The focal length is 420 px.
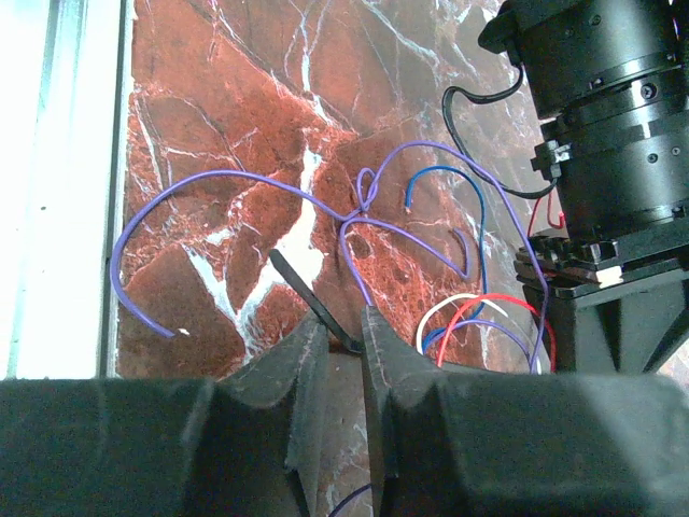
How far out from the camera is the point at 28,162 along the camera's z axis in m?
0.11

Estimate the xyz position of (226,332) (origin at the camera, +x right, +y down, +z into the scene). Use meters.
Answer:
(-0.038, 0.022, 0.133)

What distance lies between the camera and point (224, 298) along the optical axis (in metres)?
0.14

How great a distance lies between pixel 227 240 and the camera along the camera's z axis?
14.3 cm

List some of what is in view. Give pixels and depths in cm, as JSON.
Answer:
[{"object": "aluminium rail", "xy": [75, 183], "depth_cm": 11.8}]

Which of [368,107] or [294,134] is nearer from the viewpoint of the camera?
[294,134]

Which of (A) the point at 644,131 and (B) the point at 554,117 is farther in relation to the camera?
(B) the point at 554,117

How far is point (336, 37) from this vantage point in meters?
0.22

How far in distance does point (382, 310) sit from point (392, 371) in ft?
0.31

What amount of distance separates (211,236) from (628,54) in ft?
0.55

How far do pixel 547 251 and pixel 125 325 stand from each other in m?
0.17

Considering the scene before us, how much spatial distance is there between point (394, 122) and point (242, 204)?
0.11 metres

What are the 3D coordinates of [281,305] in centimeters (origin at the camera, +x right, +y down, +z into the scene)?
(-2.3, 1.5, 14.9)

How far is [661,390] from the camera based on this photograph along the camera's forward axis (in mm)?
33

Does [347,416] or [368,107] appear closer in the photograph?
[347,416]

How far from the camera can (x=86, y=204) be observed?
11.8cm

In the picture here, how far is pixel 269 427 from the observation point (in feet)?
0.15

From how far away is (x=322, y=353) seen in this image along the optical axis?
0.12 m
